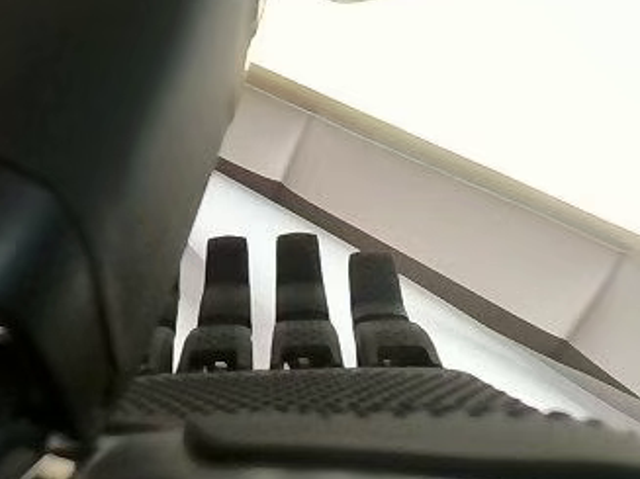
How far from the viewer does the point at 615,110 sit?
655mm

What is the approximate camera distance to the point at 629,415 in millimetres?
442

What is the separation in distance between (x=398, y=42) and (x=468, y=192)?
0.826 feet

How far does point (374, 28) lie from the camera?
26.33 inches

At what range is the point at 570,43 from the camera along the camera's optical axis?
0.636 metres

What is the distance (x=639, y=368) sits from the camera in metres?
0.480

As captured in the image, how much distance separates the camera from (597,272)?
1.620ft

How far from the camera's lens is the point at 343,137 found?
0.501 m

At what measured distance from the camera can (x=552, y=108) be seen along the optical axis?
0.665 m

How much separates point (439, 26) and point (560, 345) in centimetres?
35.8

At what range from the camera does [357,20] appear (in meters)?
0.669

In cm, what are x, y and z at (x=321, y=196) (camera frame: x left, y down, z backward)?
(-0.1, -3.4, -47.4)

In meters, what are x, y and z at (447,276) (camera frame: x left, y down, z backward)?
(-0.092, 0.027, -0.468)

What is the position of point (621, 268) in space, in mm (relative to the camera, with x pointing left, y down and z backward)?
(-223, 21, -497)
